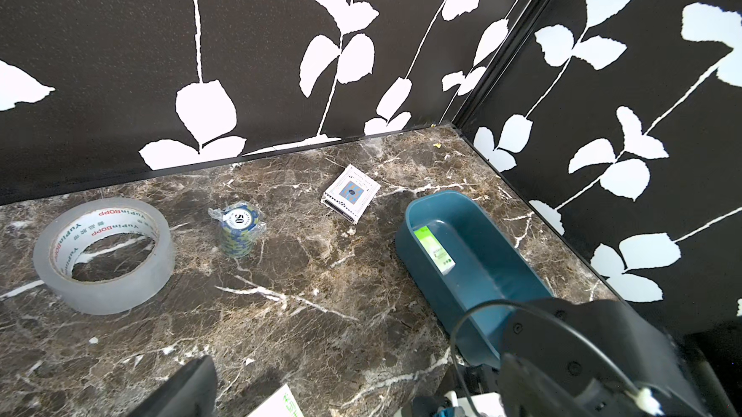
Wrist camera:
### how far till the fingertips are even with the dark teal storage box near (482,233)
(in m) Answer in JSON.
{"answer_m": 0.345}

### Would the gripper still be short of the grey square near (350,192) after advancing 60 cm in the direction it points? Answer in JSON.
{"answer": false}

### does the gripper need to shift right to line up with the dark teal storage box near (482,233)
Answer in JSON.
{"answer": true}

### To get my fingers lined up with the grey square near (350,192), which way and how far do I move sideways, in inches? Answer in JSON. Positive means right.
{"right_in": -0.8}

